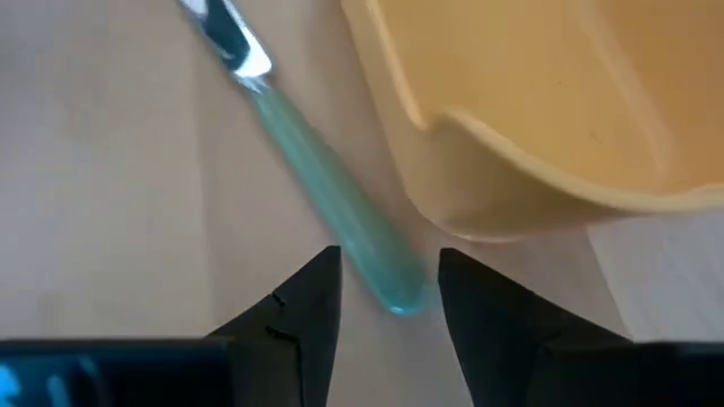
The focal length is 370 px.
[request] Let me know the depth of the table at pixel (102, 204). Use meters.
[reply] approx. 0.125 meters
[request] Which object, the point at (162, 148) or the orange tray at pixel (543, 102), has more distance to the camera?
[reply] the orange tray at pixel (543, 102)
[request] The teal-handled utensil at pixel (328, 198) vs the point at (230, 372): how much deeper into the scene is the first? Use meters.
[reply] approx. 0.099 meters
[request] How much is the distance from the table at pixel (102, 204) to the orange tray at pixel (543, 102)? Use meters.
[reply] approx. 0.175 meters
